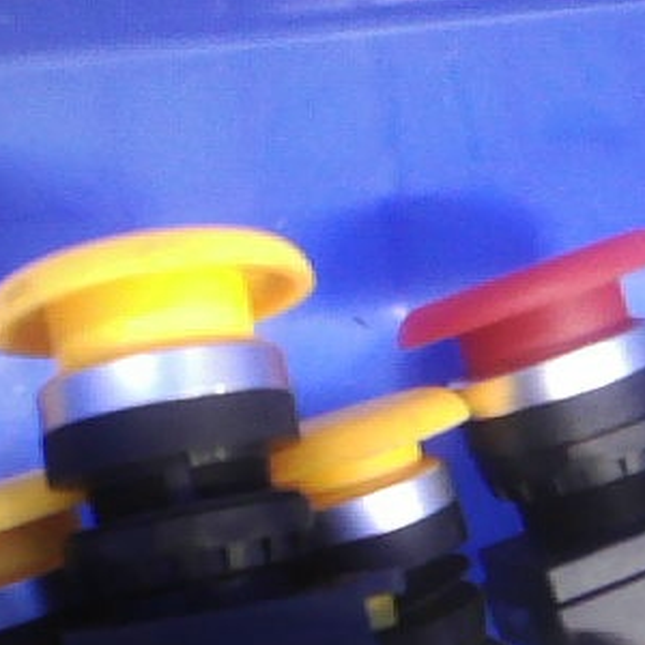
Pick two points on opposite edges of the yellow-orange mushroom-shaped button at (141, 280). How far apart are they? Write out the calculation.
Actual span ≈ 1.3 cm
Endpoints: (133, 232), (154, 349)
Span in pixels = sqrt((154 - 133)^2 + (349 - 232)^2) = 119 px
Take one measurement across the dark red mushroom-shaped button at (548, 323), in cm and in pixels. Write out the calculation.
Actual span ≈ 1.3 cm
Endpoints: (529, 269), (560, 354)
Span in pixels = sqrt((560 - 529)^2 + (354 - 269)^2) = 90 px
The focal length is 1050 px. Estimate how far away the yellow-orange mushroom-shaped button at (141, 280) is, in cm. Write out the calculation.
Distance = focal length * actual span / span in pixels = 1050 * 1.3 / 119 = 11.5 cm
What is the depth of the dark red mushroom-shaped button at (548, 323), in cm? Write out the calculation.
Distance = focal length * actual span / span in pixels = 1050 * 1.3 / 90 = 15.2 cm
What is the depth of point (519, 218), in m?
0.17
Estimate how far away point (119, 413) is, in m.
0.11
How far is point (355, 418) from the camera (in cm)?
13.8
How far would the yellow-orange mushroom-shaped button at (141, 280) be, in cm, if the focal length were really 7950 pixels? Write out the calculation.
Distance = focal length * actual span / span in pixels = 7950 * 1.3 / 119 = 86.8 cm
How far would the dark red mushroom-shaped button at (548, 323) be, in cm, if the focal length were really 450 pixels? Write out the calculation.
Distance = focal length * actual span / span in pixels = 450 * 1.3 / 90 = 6.5 cm
